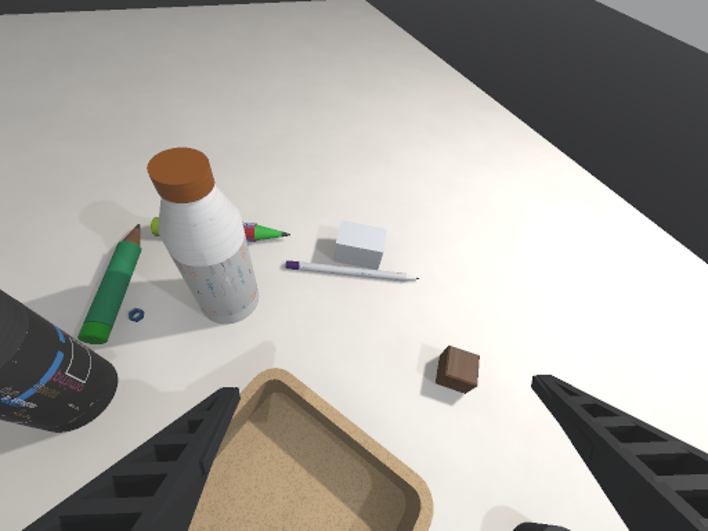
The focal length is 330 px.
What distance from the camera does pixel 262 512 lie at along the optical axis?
20.5cm

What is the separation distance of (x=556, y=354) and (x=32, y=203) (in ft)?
1.707

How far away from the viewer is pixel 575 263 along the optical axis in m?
0.364

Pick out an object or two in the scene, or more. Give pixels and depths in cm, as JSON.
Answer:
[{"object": "marker", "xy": [111, 291], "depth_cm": 26.0}, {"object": "bottle", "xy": [203, 235], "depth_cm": 18.9}, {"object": "pen", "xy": [349, 271], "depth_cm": 31.2}, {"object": "block", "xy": [360, 245], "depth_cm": 30.3}, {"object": "cube", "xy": [458, 369], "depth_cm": 25.0}, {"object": "nut", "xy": [133, 313], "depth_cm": 26.8}]

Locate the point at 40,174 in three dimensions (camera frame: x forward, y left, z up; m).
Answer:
(0.342, 0.329, 0.095)

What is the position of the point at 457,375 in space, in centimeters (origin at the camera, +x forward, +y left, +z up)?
(24.8, -7.8, -8.4)

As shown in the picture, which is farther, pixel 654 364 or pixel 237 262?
pixel 654 364

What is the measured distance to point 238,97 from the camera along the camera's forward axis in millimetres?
469

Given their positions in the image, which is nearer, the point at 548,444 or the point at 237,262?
the point at 237,262

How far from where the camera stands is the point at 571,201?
427mm

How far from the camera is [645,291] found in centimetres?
35.3

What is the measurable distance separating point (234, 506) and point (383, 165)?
1.223 feet

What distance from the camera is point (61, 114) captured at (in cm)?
40.1

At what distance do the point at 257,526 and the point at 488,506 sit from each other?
0.504ft

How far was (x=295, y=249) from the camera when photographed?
12.90 inches

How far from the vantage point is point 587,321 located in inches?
12.65

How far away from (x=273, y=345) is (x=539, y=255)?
0.988 ft

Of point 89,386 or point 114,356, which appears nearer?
point 89,386
